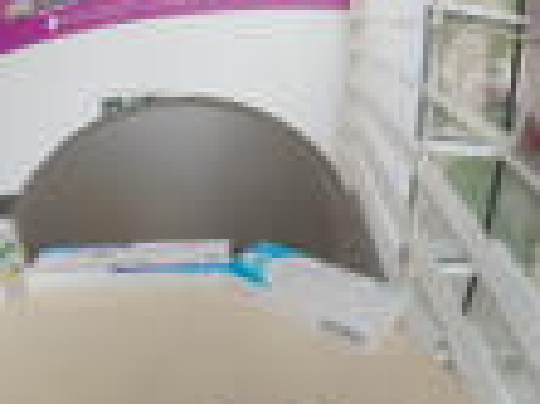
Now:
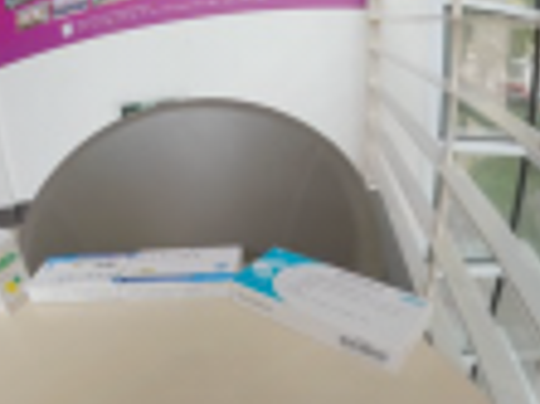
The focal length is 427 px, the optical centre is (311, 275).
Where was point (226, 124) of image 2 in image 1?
[209, 122]
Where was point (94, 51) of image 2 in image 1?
[79, 45]
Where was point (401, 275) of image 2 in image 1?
[376, 270]
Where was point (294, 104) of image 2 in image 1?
[274, 103]
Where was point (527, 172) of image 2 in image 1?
[503, 173]
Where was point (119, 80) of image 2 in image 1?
[101, 75]
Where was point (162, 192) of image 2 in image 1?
[146, 187]
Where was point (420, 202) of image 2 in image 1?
[396, 201]
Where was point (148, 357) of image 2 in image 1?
[145, 341]
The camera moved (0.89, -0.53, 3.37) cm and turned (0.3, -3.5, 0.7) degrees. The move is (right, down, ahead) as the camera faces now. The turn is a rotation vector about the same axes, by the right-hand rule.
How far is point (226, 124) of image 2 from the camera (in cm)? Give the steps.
Same point in image 1: (209, 122)
Lens distortion: too large to triangulate
Depth ≈ 94.5 cm
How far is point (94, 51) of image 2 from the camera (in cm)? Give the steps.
Same point in image 1: (79, 45)
Lens distortion: too large to triangulate
Depth ≈ 179.5 cm
